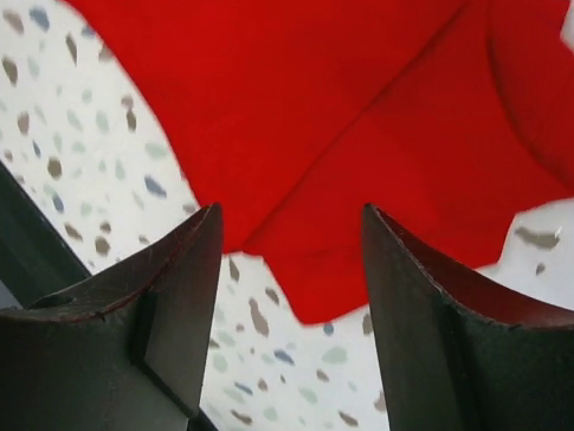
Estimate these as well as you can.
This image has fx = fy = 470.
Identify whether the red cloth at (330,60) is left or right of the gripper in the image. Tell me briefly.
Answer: Relative to my fingers, the red cloth at (330,60) is on my right.
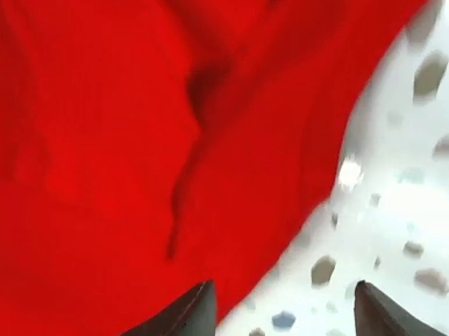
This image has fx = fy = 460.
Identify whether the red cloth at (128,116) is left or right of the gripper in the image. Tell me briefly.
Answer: Relative to my fingers, the red cloth at (128,116) is on my left.
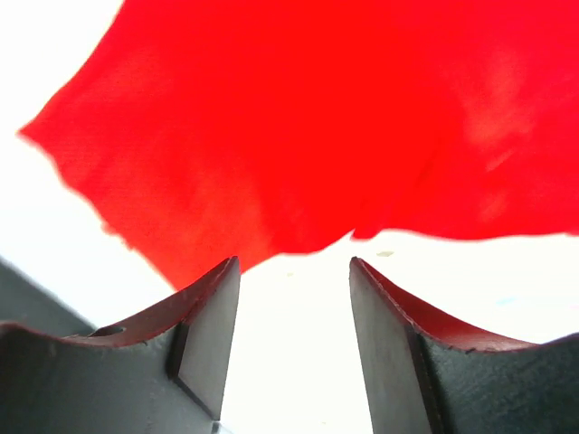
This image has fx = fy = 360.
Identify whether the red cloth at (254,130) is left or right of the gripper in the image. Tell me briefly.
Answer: Relative to my fingers, the red cloth at (254,130) is on my left.
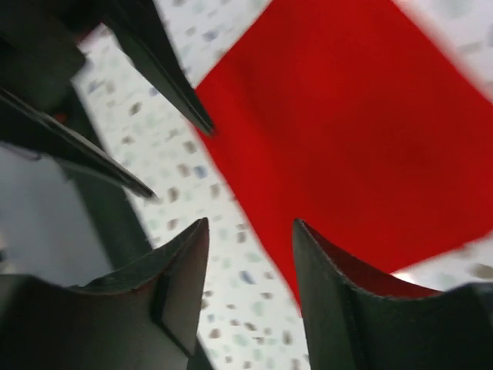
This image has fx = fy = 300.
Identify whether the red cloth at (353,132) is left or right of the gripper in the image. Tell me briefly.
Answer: Relative to my fingers, the red cloth at (353,132) is on my right.
